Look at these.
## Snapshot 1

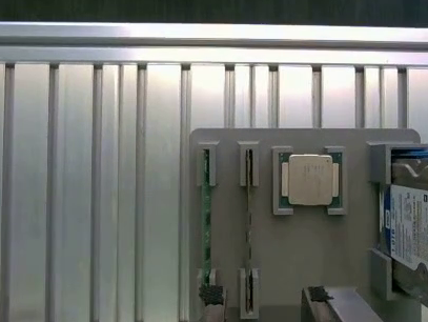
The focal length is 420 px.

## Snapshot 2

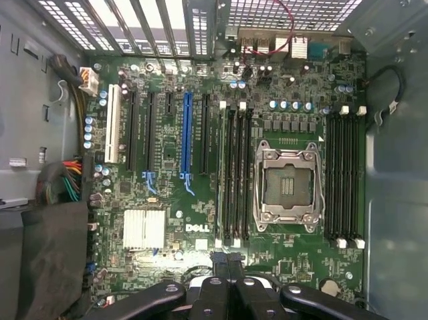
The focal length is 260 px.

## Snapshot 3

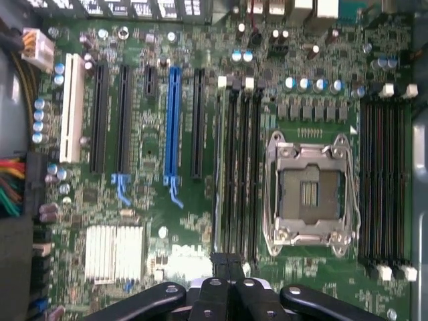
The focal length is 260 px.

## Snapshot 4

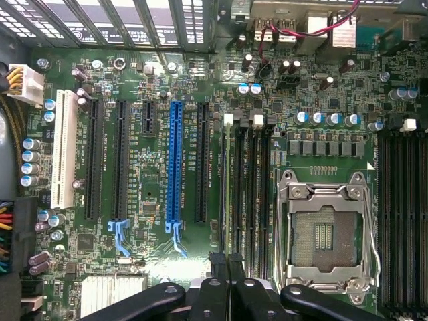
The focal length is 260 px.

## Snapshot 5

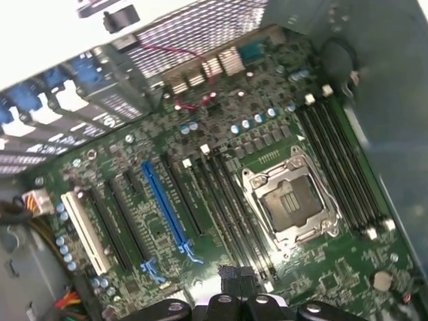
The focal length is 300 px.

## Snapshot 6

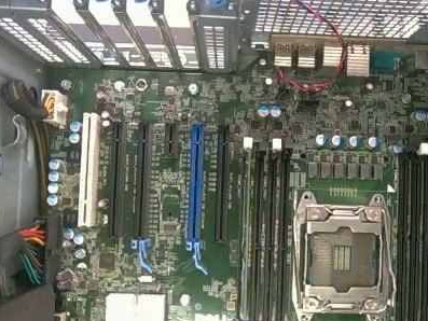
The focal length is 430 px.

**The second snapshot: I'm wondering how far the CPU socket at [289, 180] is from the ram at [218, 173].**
8.1 cm

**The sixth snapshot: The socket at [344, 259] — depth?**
32.7 cm

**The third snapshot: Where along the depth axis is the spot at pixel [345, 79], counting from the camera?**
23.1 cm

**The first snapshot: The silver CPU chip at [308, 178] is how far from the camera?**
35.2 cm

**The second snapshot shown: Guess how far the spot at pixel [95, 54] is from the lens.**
30.2 cm

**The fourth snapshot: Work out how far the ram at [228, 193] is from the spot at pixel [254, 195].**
2.1 cm

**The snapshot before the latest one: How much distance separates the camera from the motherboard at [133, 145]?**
30.8 cm

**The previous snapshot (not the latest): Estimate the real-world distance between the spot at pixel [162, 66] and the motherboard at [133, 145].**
9.0 cm

